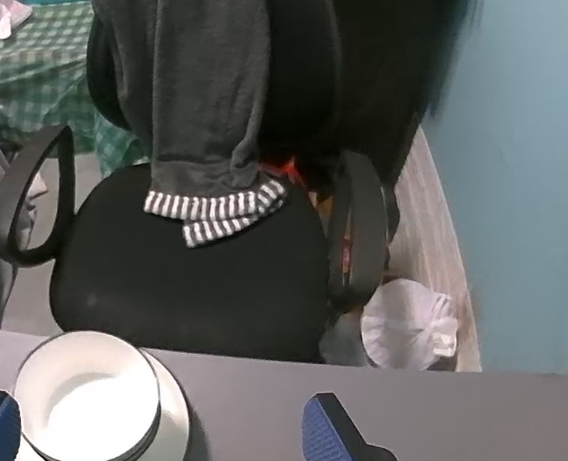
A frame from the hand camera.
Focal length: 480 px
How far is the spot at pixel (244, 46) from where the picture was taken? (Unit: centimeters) The spot at pixel (244, 46) sits about 74.1 cm away.
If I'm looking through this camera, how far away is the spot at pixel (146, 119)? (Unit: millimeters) Somewhere near 815 mm.
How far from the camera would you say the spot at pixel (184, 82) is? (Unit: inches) I'd say 30.5 in.
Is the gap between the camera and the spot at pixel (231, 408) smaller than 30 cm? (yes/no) no
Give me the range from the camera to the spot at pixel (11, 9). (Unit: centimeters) Estimated at 138.5 cm.
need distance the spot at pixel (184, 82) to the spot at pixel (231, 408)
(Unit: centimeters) Around 55.5 cm.
